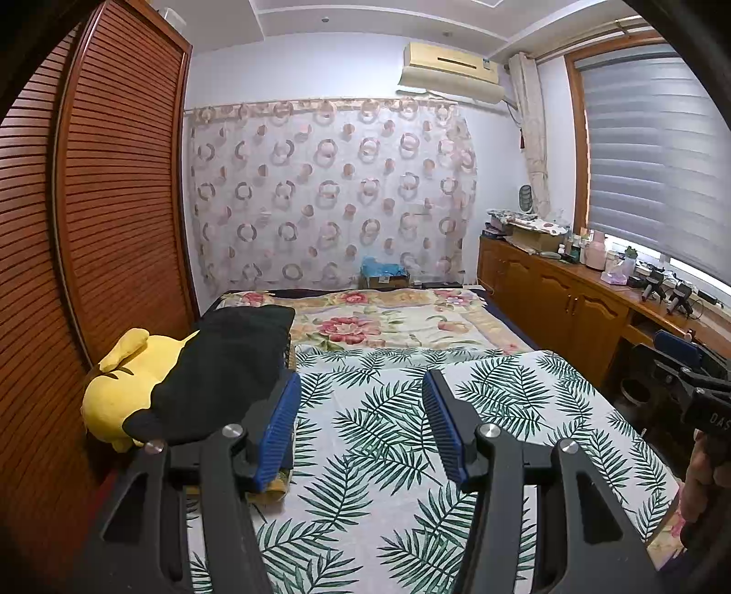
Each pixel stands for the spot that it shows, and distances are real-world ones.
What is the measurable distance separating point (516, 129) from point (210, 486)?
2.849m

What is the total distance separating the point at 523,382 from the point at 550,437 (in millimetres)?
138

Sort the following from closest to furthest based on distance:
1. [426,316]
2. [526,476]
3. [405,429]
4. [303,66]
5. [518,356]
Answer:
[526,476]
[405,429]
[518,356]
[426,316]
[303,66]

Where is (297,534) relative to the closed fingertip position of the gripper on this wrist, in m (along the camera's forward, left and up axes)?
(0.075, 0.065, -0.197)

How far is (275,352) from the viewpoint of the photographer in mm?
351

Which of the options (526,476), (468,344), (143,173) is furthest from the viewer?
(468,344)

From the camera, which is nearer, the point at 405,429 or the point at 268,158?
the point at 405,429

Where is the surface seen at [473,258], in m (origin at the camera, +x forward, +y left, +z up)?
(2.316, -0.972, 0.395)

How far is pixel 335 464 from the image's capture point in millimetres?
298

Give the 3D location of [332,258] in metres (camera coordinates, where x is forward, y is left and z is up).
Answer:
(2.145, 0.229, 0.347)

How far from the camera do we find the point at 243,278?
2081mm

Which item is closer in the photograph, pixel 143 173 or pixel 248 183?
pixel 143 173

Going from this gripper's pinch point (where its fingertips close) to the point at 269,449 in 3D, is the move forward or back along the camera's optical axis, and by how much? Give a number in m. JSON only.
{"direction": "back", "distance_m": 0.058}

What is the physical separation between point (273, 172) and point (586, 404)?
2.138 meters

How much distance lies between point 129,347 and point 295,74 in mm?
2117

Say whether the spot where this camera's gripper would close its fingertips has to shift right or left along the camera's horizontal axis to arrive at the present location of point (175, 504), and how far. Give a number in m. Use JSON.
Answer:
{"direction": "left", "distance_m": 0.051}

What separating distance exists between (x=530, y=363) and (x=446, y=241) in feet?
6.017

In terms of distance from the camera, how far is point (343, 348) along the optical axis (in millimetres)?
1052

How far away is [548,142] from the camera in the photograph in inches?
63.01

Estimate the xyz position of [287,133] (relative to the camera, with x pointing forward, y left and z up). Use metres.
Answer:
(1.735, 0.552, 1.251)

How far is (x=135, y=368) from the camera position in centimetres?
51.8

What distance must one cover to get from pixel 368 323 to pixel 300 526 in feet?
3.461

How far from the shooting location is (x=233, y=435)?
71 millimetres

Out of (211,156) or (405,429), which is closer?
(405,429)

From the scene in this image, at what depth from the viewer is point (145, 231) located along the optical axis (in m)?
0.770

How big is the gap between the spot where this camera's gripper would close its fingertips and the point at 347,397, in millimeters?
306

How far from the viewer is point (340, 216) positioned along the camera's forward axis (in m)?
2.042
